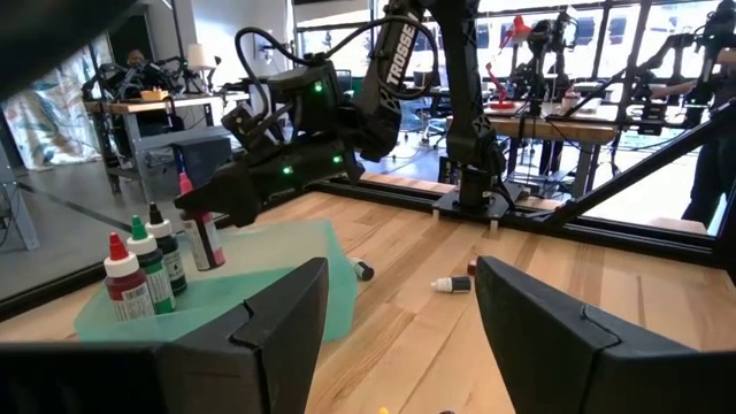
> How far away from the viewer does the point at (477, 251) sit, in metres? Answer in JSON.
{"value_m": 0.57}
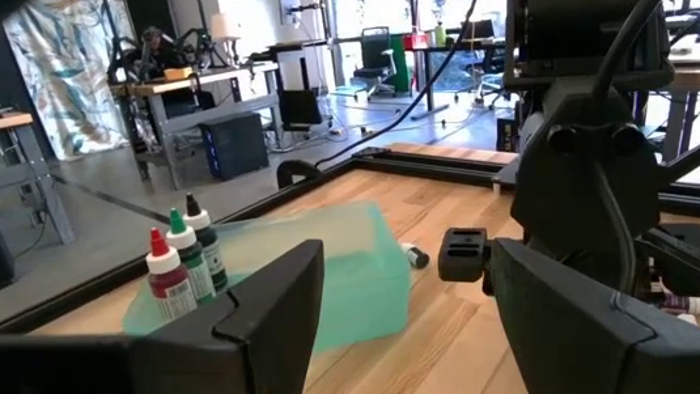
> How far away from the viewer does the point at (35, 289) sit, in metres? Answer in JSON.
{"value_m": 2.25}
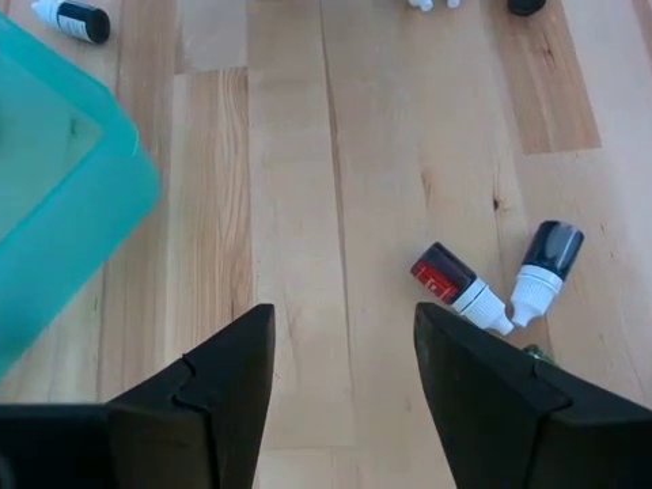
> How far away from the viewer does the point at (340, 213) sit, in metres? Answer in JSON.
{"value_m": 0.22}
